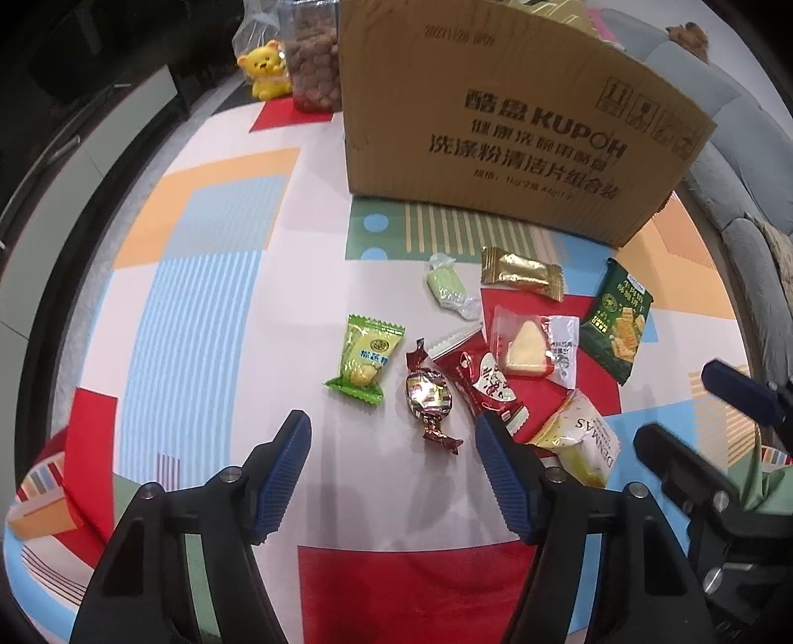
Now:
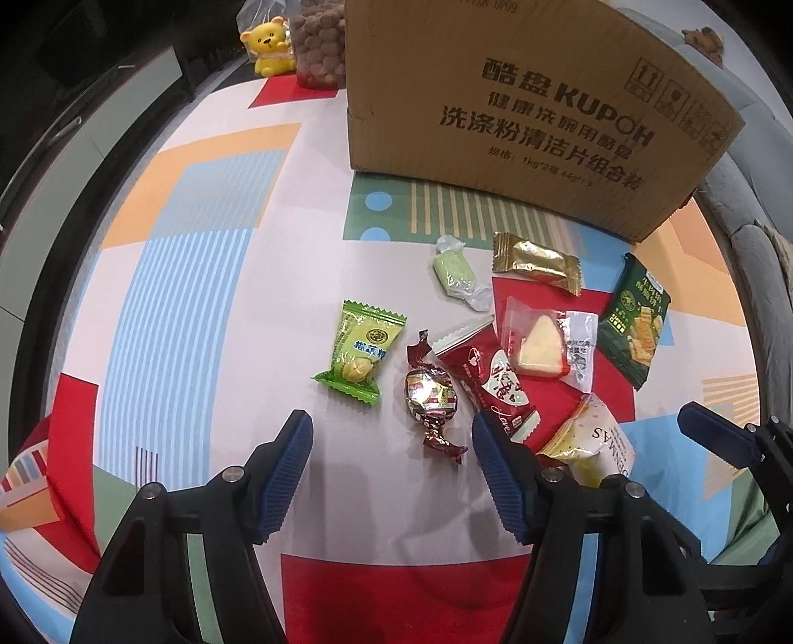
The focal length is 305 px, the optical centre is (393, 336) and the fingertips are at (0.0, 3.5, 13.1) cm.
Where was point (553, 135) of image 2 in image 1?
[532, 155]
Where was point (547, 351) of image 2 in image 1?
[533, 353]
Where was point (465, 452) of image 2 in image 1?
[461, 444]
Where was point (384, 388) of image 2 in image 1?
[387, 391]
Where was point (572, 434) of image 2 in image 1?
[557, 425]
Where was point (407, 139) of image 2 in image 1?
[400, 165]
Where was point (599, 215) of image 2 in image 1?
[581, 224]
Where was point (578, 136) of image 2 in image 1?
[555, 154]
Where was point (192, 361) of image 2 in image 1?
[211, 373]
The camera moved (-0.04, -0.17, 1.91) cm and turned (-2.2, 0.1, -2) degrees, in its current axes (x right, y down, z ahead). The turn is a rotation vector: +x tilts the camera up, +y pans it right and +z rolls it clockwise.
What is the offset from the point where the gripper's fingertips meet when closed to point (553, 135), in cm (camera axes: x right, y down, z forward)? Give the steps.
Match in image 1: (532, 155)
Lens distortion: too large to triangulate
Depth ≈ 12.1 cm
Right of the camera ≈ 8.7 cm
Down from the camera ≈ -10.9 cm
From the fingertips = (right, down, depth) − fingertips = (8.7, -10.9, 12.1) − (0.0, 3.5, 13.1) = (8.7, -14.4, -1.0) cm
Is that point where the fingertips would close? no
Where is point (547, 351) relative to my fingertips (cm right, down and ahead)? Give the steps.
Match in image 1: (533, 353)
Lens distortion: too large to triangulate
Depth ≈ 14.0 cm
Right of the camera ≈ 7.8 cm
Down from the camera ≈ 0.8 cm
From the fingertips = (right, down, depth) − fingertips = (7.8, 0.8, 14.0) − (0.0, 3.5, 13.1) = (7.8, -2.7, 0.9) cm
Is that point where the fingertips would close? no
